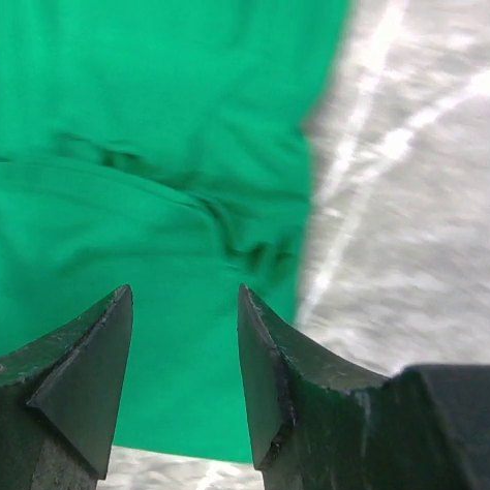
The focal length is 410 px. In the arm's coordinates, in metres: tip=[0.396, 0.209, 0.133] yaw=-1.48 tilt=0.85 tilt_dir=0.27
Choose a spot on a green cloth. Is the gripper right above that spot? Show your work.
Green cloth: pixel (144, 154)
Spot straight below the gripper: (228, 266)
Offset right in the image ≈ -0.055 m
Offset up in the image ≈ 0.074 m
Image right, in the arm's axes = (cos(yaw), sin(yaw)) = (cos(-1.48), sin(-1.48)) = (0.091, -0.996)
Image up, in the arm's axes = (-sin(yaw), cos(yaw)) = (0.996, 0.091)
Move = offset right × image right + offset up × image up = -0.055 × (0.091, -0.996) + 0.074 × (0.996, 0.091) = (0.069, 0.062) m
Goal = tip + move = (0.396, 0.209) + (0.069, 0.062) = (0.465, 0.271) m
Length of the move = √(0.069² + 0.062²) = 0.093 m
Lined up (within 0.02 m)? 0.093 ≥ 0.02, so no
